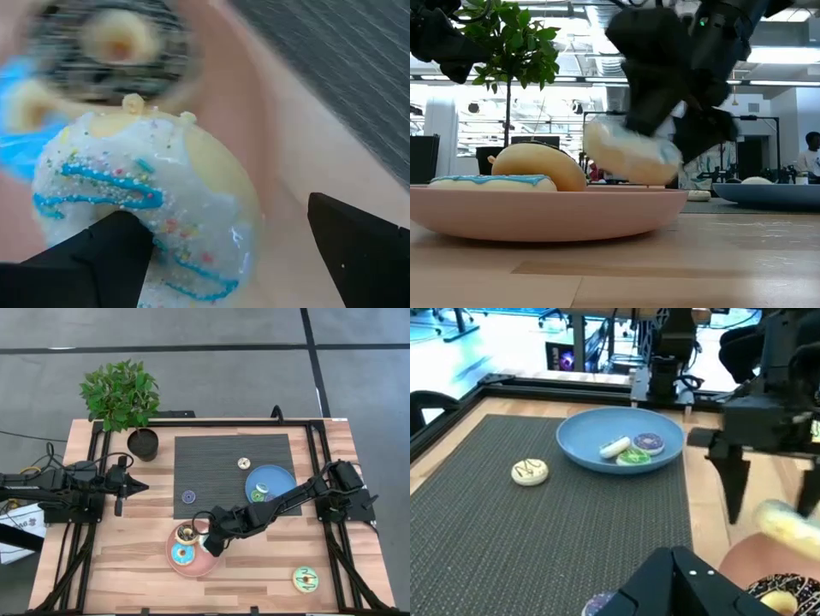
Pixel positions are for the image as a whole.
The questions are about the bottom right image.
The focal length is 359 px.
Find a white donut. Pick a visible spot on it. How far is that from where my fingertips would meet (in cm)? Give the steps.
Where the fingertips would meet: at (674, 565), depth ≈ 11.0 cm
White donut: at (796, 528), depth ≈ 32.9 cm
Forward = object depth - fingertip depth = 32.9 - 11.0 = 21.9 cm
Right of the fingertips ≈ 13.3 cm
Down from the fingertips ≈ 0.4 cm
Distance = sqrt(forward^2 + right^2 + down^2) = sqrt(21.9^2 + 13.3^2 + 0.4^2) = 25.6 cm
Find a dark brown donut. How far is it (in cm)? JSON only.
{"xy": [791, 598], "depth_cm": 29.3}
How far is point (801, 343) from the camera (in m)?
0.29
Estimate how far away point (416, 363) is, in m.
3.60
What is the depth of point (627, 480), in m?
0.52
